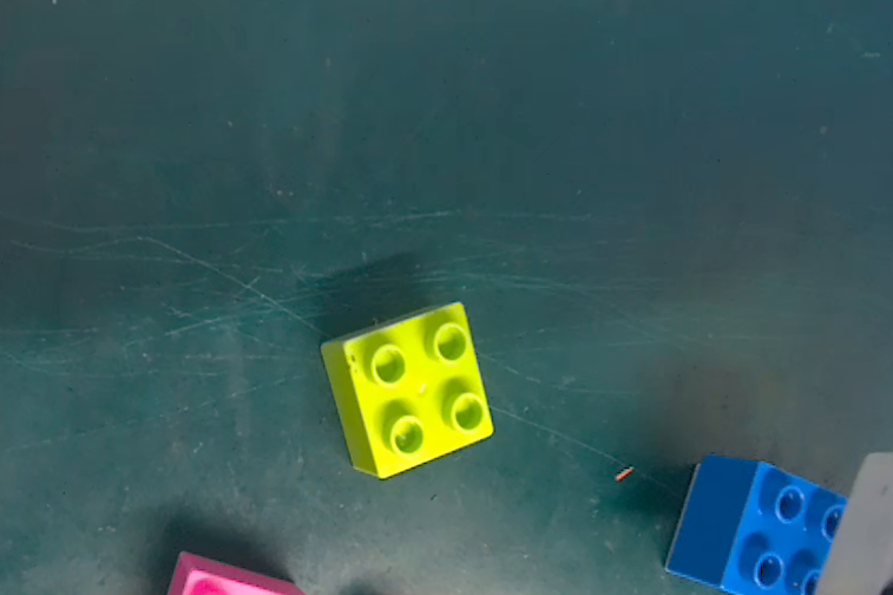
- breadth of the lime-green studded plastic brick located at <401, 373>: 3.5 cm.
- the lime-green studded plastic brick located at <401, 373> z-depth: 18.1 cm.
